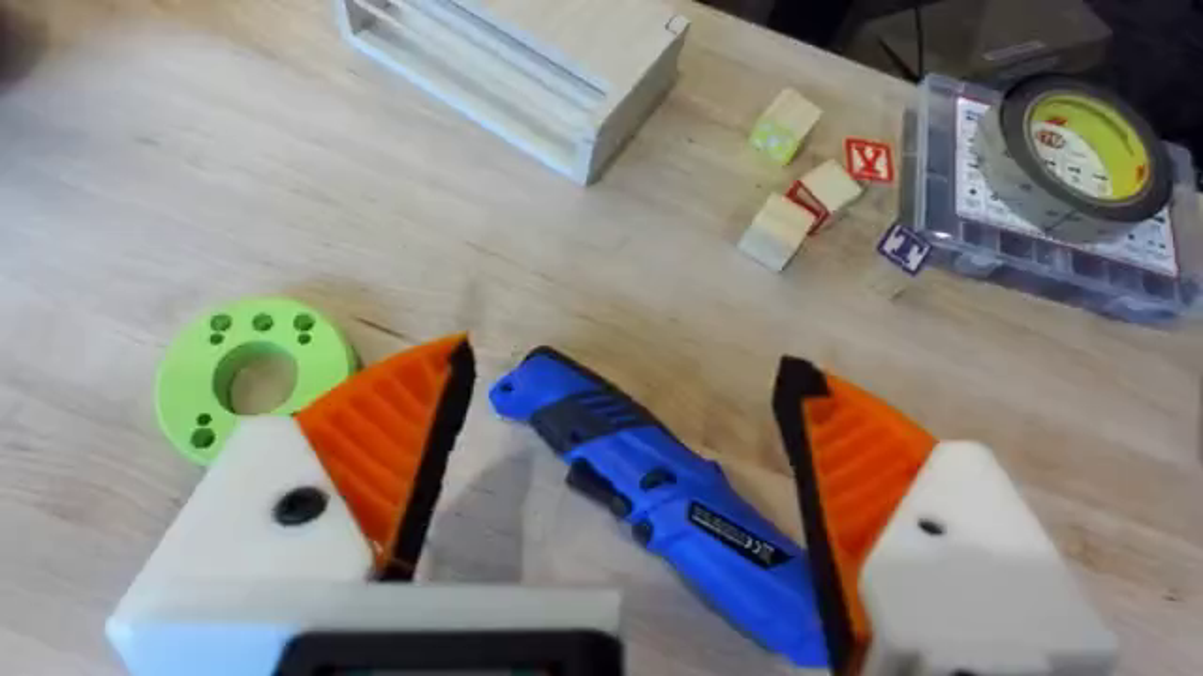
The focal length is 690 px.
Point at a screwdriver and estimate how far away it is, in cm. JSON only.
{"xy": [656, 498], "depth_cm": 31.3}
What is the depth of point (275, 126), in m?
0.405
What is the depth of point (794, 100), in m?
0.436
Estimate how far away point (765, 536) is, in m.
0.312
